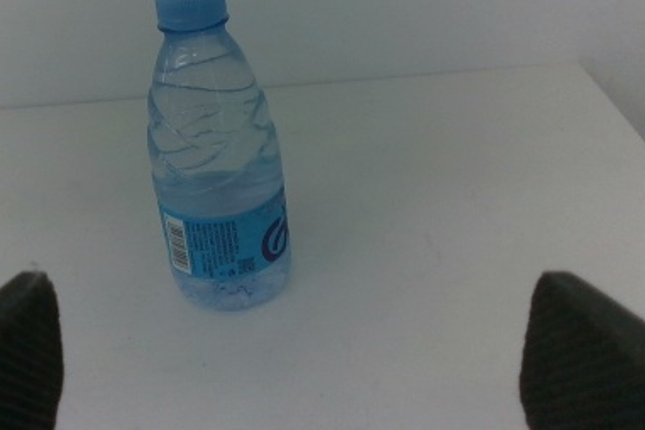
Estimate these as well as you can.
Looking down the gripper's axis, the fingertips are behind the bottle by 23 cm.
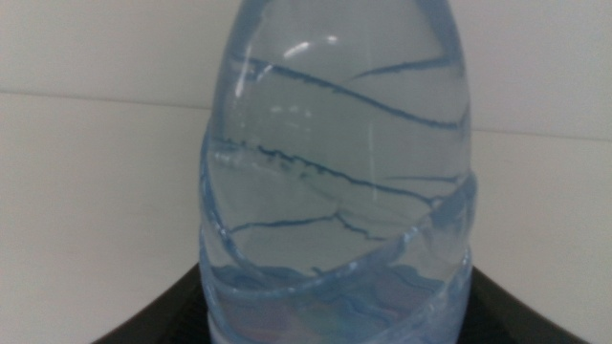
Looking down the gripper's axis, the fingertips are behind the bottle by 17 cm.
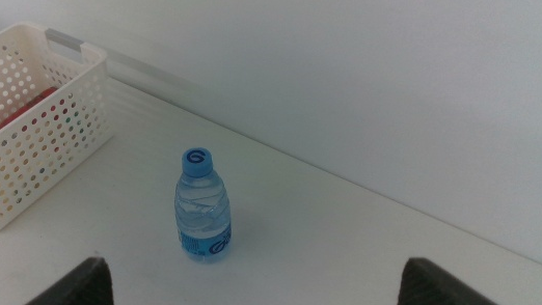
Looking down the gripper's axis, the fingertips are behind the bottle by 37 cm.
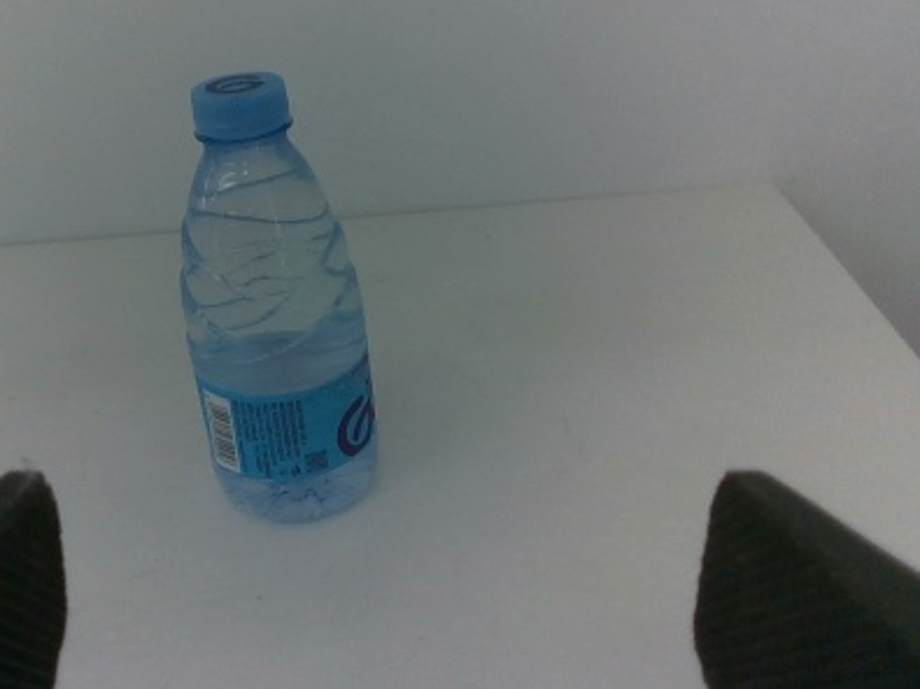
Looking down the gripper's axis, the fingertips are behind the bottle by 23 cm.
